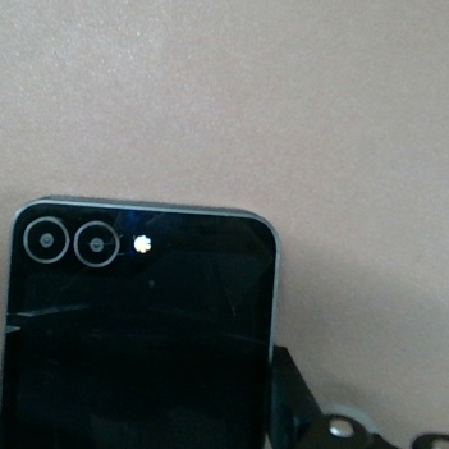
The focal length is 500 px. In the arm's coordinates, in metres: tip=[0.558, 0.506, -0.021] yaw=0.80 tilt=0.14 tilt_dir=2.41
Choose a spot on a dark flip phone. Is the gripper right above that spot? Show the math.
Dark flip phone: pixel (141, 344)
Going straight down, the gripper lands at: (125, 358)
Gap right in the image: about 0.006 m
Gap up in the image: about 0.013 m
Image right, in the arm's axes = (cos(yaw), sin(yaw)) = (cos(0.80), sin(0.80)) = (0.697, 0.717)
Image up, in the arm's axes = (-sin(yaw), cos(yaw)) = (-0.717, 0.697)
Move = gap right * image right + gap up * image up = 0.006 * (0.697, 0.717) + 0.013 * (-0.717, 0.697) = (-0.005, 0.013) m
Target = tip + move = (0.558, 0.506) + (-0.005, 0.013) = (0.553, 0.519) m
Length of the move = sqrt((-0.005)^2 + 0.013^2) = 0.014 m
Lined up (within 0.02 m)? 0.014 < 0.02, so yes
